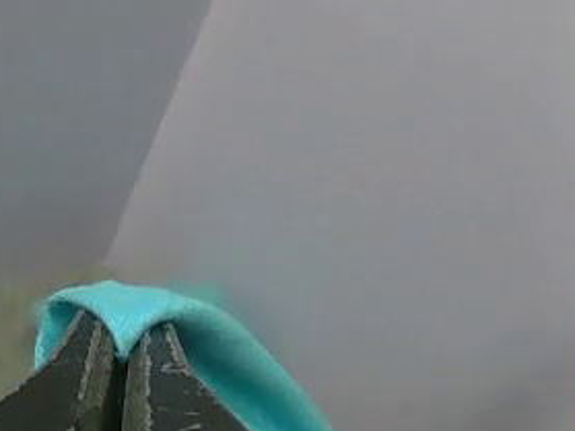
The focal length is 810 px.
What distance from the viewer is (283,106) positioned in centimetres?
101.3

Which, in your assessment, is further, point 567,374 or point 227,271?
point 227,271

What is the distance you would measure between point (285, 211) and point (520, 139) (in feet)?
0.981

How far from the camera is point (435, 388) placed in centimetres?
94.1

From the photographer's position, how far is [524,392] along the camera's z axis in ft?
2.914

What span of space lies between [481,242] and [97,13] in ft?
1.618

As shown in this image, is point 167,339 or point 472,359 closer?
point 167,339

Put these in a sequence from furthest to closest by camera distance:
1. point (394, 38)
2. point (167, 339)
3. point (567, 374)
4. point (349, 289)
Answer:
point (349, 289), point (394, 38), point (567, 374), point (167, 339)

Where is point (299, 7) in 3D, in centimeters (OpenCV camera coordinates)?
(1.3, -25.0, 98.5)

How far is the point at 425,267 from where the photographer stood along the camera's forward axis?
3.060ft

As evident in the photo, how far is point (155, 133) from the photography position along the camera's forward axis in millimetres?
1126

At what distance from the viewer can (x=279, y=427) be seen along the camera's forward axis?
149mm

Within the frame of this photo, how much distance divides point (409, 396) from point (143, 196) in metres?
0.465

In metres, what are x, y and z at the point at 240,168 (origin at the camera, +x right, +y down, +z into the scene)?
(-0.064, -0.062, 1.060)

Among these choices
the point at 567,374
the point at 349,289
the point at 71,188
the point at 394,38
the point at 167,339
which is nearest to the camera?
the point at 167,339

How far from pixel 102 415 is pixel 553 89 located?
814 mm

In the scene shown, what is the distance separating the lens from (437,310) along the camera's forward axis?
93.1cm

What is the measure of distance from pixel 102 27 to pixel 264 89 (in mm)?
220

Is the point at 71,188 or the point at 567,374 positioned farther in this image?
the point at 71,188

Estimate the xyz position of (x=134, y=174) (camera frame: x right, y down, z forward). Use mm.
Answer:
(-220, -60, 1146)

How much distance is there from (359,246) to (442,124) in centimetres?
17.2

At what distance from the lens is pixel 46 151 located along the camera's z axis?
971 mm

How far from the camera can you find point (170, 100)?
110.9cm
